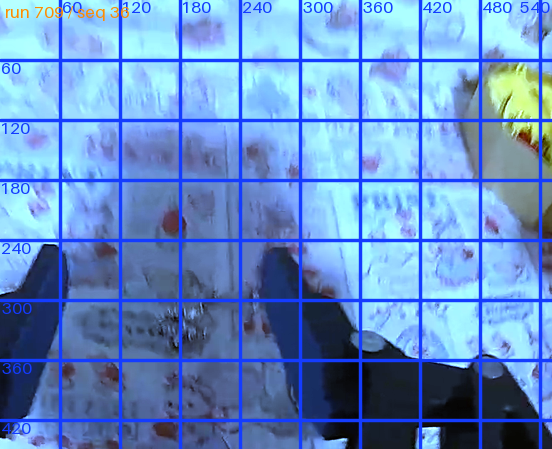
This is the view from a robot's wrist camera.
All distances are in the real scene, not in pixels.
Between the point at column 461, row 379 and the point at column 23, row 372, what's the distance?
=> 8.6 cm
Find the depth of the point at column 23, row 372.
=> 7.2 cm
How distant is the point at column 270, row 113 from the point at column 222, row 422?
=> 16.3 cm
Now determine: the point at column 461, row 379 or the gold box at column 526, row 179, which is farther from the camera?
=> the gold box at column 526, row 179
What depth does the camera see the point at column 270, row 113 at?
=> 24.0 cm
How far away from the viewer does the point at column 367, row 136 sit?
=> 25.1 cm
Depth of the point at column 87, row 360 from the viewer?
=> 14.4 cm
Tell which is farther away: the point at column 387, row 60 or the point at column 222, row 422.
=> the point at column 387, row 60
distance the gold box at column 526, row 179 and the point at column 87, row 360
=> 24.3 cm
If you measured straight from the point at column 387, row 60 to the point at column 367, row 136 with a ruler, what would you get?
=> 6.5 cm
